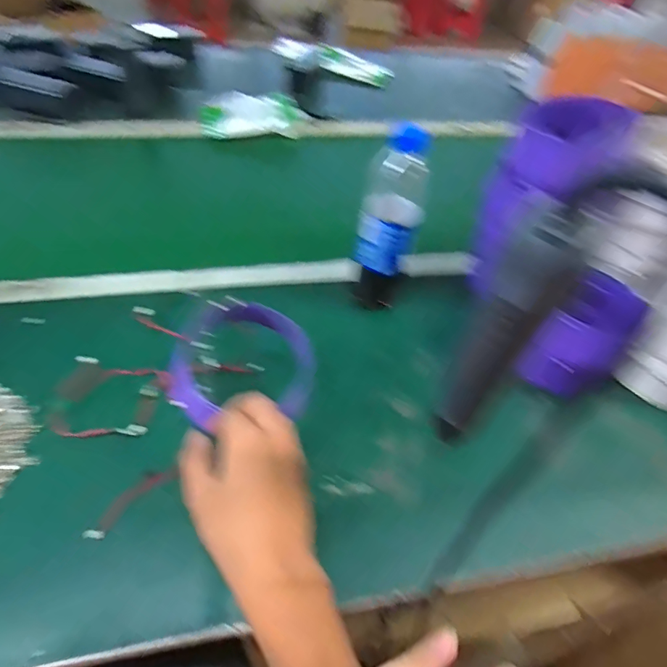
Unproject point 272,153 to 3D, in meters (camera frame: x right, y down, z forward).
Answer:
(-0.125, -0.372, 0.922)

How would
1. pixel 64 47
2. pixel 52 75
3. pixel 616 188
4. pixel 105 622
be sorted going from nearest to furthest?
pixel 105 622
pixel 616 188
pixel 52 75
pixel 64 47

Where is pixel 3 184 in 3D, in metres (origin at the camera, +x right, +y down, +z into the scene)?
(-0.586, -0.265, 0.795)

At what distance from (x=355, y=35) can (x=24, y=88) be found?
6.821 feet

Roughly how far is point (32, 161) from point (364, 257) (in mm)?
666

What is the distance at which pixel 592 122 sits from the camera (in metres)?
0.508

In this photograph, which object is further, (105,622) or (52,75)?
(52,75)

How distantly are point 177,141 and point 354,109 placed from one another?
0.427m

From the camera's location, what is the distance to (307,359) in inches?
17.29

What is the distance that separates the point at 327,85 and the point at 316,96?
0.146 ft

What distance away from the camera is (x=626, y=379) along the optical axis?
0.537 metres

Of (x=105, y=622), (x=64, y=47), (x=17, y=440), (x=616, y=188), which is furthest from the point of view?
(x=64, y=47)

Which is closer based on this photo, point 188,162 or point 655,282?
point 655,282

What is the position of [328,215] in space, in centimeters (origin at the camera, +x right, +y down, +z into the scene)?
(-1.2, -27.0, 102.5)

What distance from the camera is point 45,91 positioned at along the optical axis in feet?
2.777

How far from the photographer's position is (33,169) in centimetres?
80.2

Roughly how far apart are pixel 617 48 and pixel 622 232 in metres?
0.716

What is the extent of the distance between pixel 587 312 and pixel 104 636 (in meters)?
0.598

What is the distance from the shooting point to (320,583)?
285 mm

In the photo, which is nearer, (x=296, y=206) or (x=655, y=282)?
(x=655, y=282)

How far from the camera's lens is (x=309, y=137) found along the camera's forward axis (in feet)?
2.976

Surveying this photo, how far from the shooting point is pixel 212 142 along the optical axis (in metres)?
0.875

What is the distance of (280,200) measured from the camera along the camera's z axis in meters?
0.995
